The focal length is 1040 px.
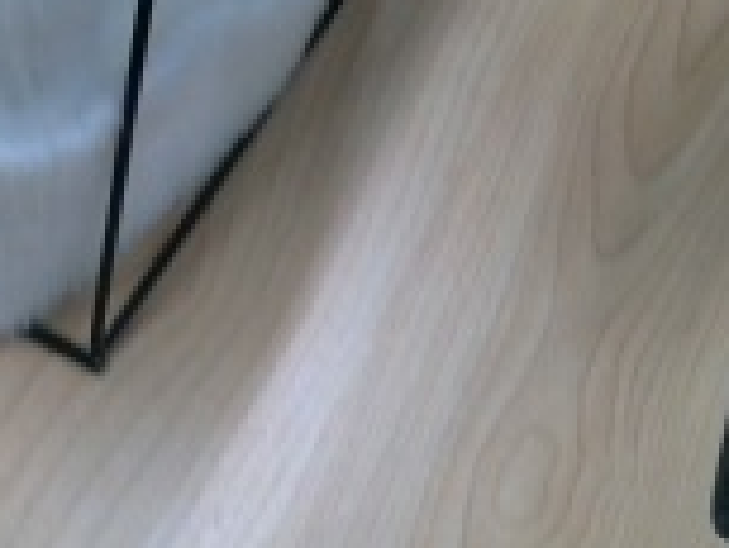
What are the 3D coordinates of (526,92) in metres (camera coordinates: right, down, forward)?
(0.045, -0.053, 0.321)

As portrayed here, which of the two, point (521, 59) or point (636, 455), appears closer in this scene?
point (636, 455)

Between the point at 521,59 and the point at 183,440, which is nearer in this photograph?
the point at 183,440

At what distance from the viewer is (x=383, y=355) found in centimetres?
27.3

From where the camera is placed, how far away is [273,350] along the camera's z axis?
27.0cm

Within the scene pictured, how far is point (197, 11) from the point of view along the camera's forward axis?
0.783 ft

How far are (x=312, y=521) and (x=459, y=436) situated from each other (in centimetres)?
4.3

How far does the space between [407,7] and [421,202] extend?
74 millimetres

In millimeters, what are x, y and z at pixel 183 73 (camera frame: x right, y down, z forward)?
(-42, -47, 239)

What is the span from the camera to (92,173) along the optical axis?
0.222 meters

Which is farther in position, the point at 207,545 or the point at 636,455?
the point at 636,455

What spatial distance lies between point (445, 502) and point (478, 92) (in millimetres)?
127

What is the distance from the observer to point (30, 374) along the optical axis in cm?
25.9

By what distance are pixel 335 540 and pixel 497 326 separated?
0.072 metres

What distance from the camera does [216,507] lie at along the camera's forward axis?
24.7 centimetres

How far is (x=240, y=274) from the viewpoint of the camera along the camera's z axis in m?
0.281

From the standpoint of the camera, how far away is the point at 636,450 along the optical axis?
0.265 m

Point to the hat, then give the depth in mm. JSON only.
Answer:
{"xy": [59, 7], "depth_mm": 196}
